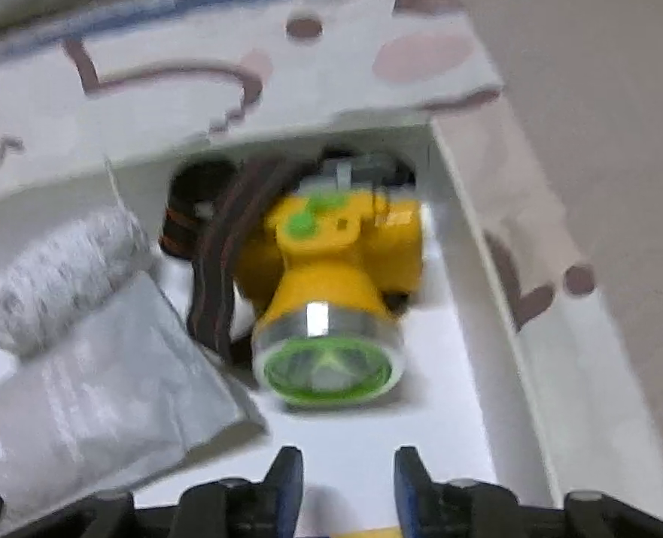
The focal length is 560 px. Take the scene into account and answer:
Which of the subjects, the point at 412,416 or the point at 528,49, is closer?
the point at 412,416

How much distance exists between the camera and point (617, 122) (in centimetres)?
30.2

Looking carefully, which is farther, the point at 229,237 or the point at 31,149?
the point at 31,149

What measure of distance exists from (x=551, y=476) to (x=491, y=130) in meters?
0.178

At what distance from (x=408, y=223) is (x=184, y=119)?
0.196 metres

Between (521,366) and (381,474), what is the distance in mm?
65

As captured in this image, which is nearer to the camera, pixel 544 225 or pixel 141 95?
pixel 544 225

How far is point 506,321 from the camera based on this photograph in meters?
0.162

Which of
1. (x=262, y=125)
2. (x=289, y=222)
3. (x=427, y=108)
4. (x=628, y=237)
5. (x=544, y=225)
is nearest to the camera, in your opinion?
(x=289, y=222)

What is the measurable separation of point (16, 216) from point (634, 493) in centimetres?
28.4

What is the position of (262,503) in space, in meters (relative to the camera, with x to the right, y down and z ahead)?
(-0.013, 0.044, 0.099)

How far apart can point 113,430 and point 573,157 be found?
26.4cm

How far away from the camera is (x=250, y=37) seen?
366 mm

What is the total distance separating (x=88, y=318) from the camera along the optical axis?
0.213 metres

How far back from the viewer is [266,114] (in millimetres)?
324

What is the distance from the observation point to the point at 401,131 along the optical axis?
227 millimetres

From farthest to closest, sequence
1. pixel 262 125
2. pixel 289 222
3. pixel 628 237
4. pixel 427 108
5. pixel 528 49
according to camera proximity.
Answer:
1. pixel 528 49
2. pixel 262 125
3. pixel 427 108
4. pixel 628 237
5. pixel 289 222

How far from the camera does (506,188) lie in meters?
0.235

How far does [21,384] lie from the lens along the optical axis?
0.196 metres

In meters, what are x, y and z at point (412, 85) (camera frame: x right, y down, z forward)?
(0.045, -0.105, 0.306)

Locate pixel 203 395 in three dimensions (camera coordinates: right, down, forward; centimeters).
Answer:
(-4.5, 4.4, 19.0)

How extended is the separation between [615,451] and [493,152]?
0.486ft

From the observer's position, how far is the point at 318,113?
1.041 ft
